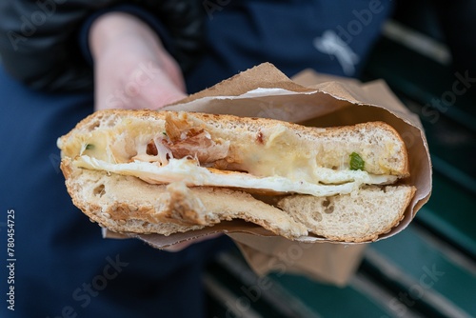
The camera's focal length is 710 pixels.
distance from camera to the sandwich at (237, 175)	8.8in
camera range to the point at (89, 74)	13.1in
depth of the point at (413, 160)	9.3in
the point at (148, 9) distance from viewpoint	12.9in
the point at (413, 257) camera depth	13.2in
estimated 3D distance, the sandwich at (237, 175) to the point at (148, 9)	5.3in
